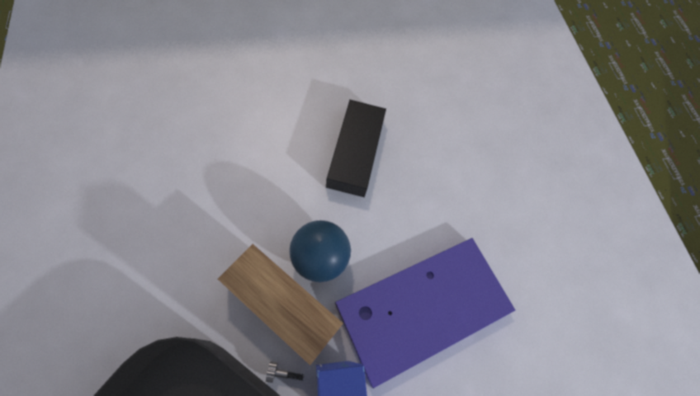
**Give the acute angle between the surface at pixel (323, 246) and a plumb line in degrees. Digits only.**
83

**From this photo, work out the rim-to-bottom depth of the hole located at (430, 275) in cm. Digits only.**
0.5

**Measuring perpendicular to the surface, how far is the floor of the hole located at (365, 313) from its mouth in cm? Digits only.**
0.8

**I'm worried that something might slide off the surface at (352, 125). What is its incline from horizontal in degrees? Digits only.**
0

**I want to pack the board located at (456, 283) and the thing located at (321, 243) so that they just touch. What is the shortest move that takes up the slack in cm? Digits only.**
2.4

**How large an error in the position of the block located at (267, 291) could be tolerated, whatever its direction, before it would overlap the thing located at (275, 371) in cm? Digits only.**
1.0

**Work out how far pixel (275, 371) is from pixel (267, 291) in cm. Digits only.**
8.1

